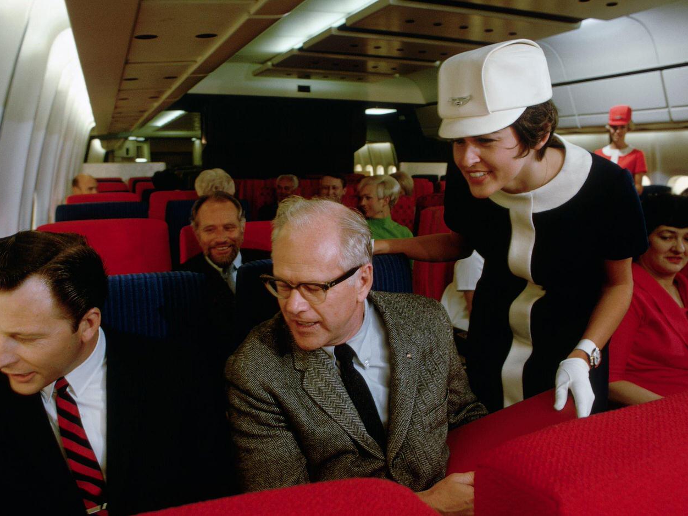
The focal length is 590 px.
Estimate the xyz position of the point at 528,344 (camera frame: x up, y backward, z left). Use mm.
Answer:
(-298, -2062, -637)

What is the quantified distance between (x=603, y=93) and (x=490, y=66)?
1118 centimetres

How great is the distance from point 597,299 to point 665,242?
104 cm

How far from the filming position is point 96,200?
5.98 meters

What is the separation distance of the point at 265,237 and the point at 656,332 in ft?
7.40

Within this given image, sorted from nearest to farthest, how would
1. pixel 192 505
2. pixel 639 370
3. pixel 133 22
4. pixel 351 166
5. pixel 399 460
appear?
pixel 192 505 → pixel 399 460 → pixel 639 370 → pixel 133 22 → pixel 351 166

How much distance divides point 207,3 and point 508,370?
3.18m

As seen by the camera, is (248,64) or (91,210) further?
(248,64)

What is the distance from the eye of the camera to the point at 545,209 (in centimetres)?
189

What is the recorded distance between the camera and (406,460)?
1719mm

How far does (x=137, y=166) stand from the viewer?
18.4 m

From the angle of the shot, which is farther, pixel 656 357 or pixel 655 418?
pixel 656 357

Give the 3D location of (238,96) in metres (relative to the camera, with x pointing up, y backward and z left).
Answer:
(4.63, -16.96, 3.04)

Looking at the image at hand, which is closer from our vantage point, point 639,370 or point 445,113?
point 445,113

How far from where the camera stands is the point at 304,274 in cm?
166

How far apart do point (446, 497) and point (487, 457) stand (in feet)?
3.69

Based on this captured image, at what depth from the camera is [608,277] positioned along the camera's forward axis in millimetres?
1924

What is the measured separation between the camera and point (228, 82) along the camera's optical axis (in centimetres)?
1663

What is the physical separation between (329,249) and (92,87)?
23.7ft

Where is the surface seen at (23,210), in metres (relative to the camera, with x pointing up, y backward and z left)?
(0.52, -6.43, 3.53)

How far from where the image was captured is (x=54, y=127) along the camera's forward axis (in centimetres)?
907

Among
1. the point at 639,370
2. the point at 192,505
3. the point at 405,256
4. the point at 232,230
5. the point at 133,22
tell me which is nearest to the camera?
the point at 192,505

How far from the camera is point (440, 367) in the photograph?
6.19ft
